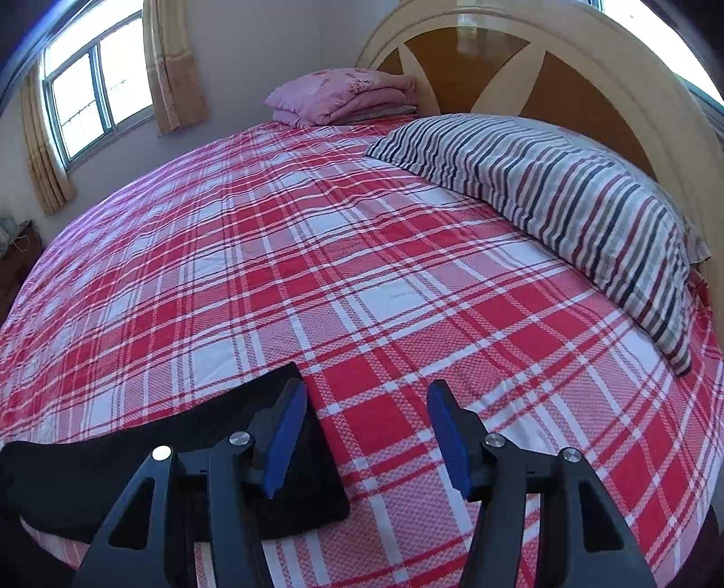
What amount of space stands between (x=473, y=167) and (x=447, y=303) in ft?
0.78

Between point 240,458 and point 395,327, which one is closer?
point 240,458

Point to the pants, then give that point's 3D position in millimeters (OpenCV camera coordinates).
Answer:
(200, 432), at (-107, 79, 146)

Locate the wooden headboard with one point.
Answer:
(534,59)

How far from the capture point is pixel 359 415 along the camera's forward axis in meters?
0.16

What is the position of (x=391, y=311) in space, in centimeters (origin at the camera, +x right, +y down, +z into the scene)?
(2.3, 0.0, 23.0)

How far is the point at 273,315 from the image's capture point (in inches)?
9.77

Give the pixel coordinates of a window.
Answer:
(100, 86)

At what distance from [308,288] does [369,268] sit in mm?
63

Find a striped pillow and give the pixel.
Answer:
(566, 199)

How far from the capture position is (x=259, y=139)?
29.70 inches

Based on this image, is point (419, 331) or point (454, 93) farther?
point (454, 93)

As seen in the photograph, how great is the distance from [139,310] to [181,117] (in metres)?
1.83

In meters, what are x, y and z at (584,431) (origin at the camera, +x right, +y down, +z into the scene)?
(0.134, 0.073, 0.116)

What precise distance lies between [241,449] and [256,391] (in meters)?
0.12

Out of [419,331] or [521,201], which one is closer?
[419,331]

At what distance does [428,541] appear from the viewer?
0.330 ft

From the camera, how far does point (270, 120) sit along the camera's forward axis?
62.20 inches

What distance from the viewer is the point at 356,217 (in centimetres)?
34.9

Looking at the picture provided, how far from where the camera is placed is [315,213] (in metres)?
0.37

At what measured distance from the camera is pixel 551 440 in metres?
0.12
